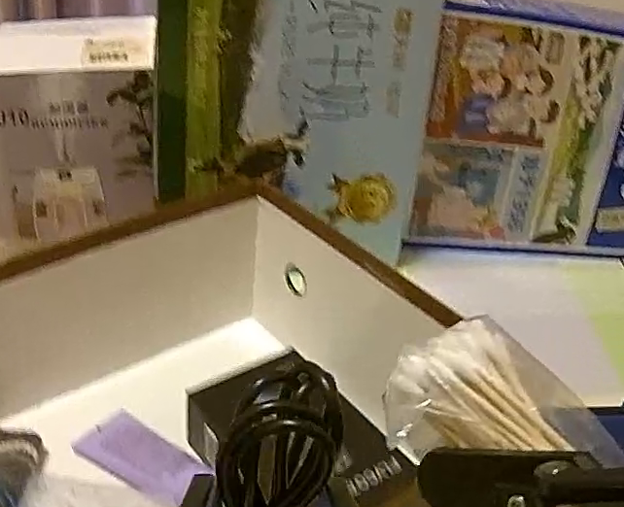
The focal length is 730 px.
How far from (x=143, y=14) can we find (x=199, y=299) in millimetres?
1031

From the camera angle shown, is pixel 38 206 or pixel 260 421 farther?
pixel 38 206

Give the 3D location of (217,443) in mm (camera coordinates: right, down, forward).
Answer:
(-53, 107, 396)

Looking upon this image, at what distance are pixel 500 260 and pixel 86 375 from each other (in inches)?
15.19

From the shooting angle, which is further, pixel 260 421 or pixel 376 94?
pixel 376 94

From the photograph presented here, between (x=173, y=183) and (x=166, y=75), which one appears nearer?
(x=166, y=75)

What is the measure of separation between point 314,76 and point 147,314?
20.5 centimetres

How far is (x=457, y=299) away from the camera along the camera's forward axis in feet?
1.965

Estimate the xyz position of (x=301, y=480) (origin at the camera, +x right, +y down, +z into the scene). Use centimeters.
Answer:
(-0.2, 4.4, 13.7)

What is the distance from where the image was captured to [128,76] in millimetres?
485

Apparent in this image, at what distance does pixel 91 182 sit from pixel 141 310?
121 millimetres

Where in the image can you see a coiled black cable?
(277, 468)

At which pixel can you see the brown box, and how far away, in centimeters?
(58,322), 42.4 centimeters

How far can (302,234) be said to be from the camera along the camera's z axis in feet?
1.530

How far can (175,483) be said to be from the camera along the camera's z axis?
37.8cm

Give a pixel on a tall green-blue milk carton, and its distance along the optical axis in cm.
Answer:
[300,80], 50.9 cm

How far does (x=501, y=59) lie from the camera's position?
1.856 ft

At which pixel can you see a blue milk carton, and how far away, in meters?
(563, 128), 0.603 meters

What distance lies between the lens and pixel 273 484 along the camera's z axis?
5.50 inches

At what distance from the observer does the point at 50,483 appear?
36.2cm

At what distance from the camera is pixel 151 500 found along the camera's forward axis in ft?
1.205

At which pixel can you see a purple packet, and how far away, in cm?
[136, 454], 40.3 cm
